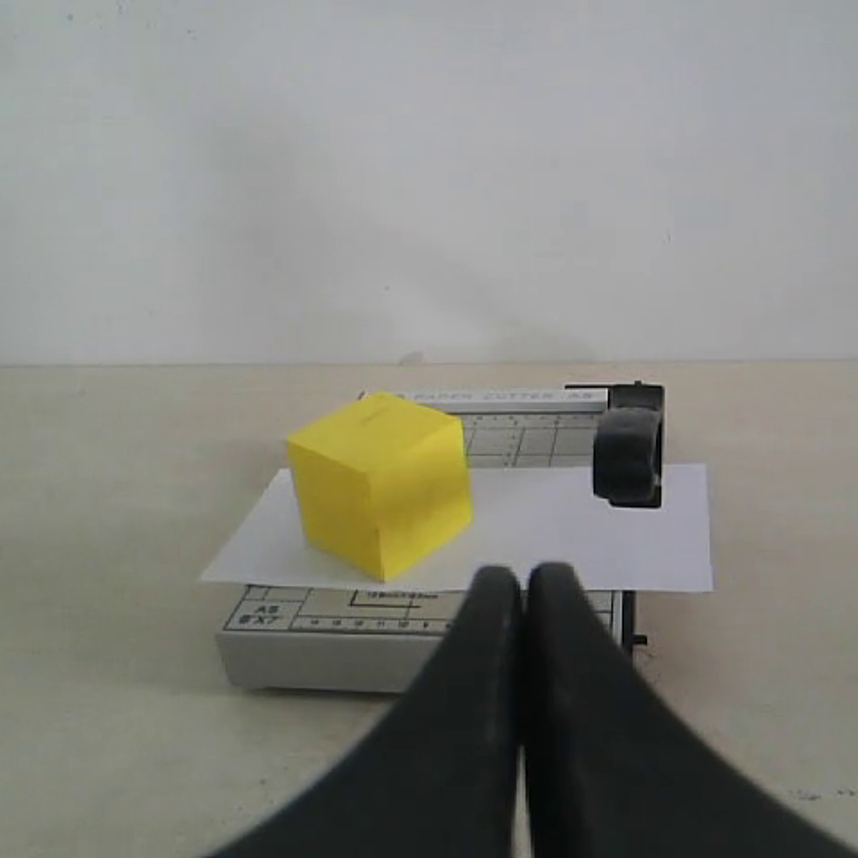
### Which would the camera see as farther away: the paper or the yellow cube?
I'd go with the paper.

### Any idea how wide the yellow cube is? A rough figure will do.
About 82 mm across.

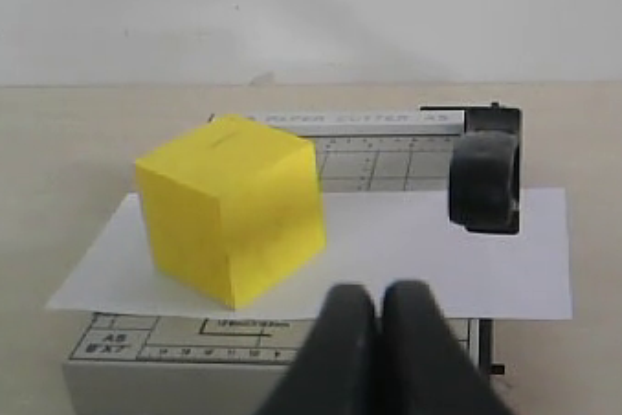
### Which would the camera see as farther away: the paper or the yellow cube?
I'd go with the paper.

